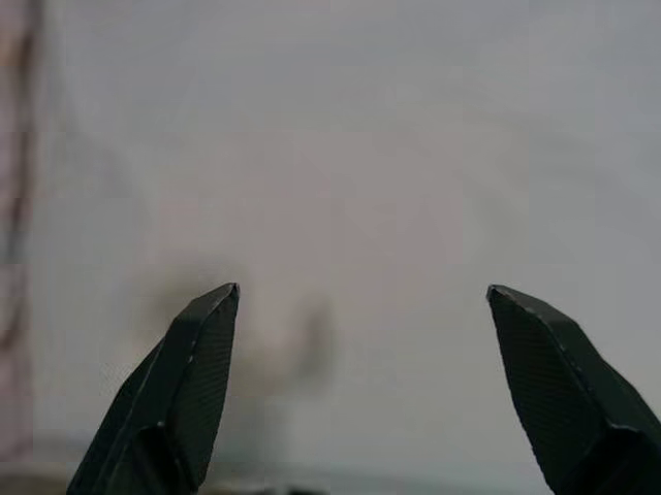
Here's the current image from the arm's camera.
front-most of the spot at pixel <305, 273>, the spot at pixel <534, 396> - The spot at pixel <534, 396>
front-most of the spot at pixel <23, 55>, the spot at pixel <20, 431> - The spot at pixel <20, 431>
front-most of the spot at pixel <615, 470>, the spot at pixel <522, 397> - The spot at pixel <615, 470>
camera range to the spot at pixel <52, 106> - 0.338 m
